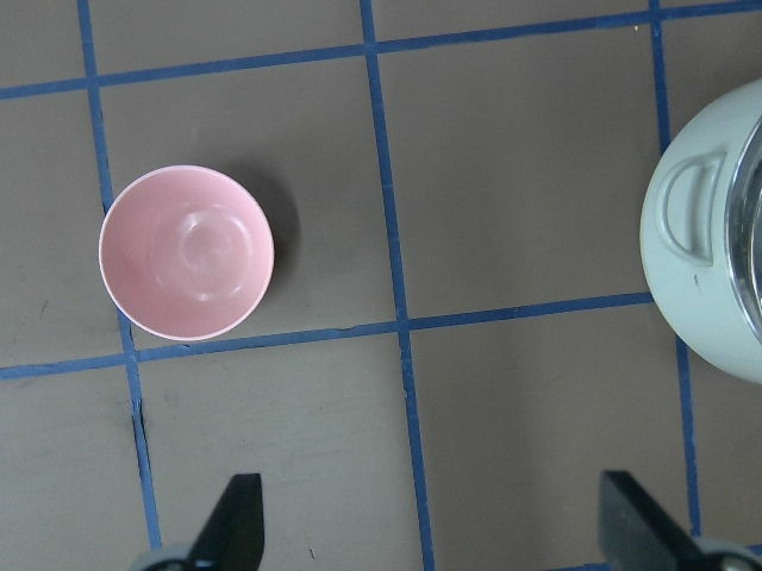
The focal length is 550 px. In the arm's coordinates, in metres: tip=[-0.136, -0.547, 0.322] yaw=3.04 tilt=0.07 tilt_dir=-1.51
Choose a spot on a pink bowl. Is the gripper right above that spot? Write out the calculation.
Pink bowl: pixel (186, 252)
Where the gripper would land: (402, 338)
Offset right in the picture ≈ -0.185 m
Offset up in the picture ≈ 0.076 m
Picture right, in the arm's axes = (cos(yaw), sin(yaw)) = (cos(3.04), sin(3.04)) = (-0.995, 0.101)
Picture up, in the arm's axes = (-sin(yaw), cos(yaw)) = (-0.101, -0.995)
Move = offset right * picture right + offset up * picture up = -0.185 * (-0.995, 0.101) + 0.076 * (-0.101, -0.995) = (0.176, -0.094) m
New position = tip + move = (-0.136, -0.547) + (0.176, -0.094) = (0.040, -0.641) m
Length of the move = sqrt(0.176^2 + (-0.094)^2) = 0.200 m
Lined up (within 0.02 m)? 0.200 >= 0.02, so no
